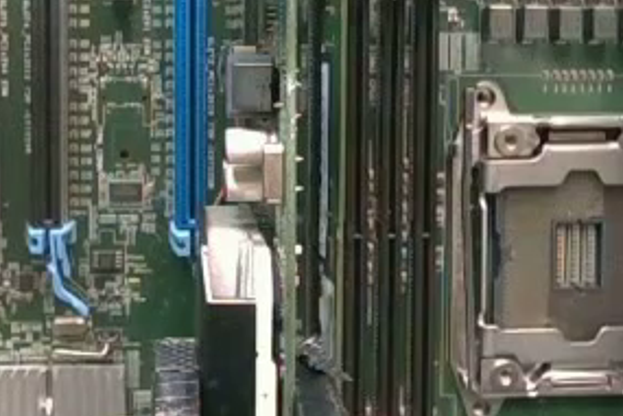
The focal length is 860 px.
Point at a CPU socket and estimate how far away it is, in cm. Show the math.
Position in the image: (576, 206)
Edge pixels: (576, 114), (576, 395)
Span in pixels = 395 - 114 = 281 px
Real span ≈ 8.4 cm
Distance from the camera = focal length * real span / span in pixels = 860 * 8.4 / 281 = 25.7 cm
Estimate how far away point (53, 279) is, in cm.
24.1
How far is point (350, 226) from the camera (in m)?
0.252
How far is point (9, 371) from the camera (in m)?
0.252
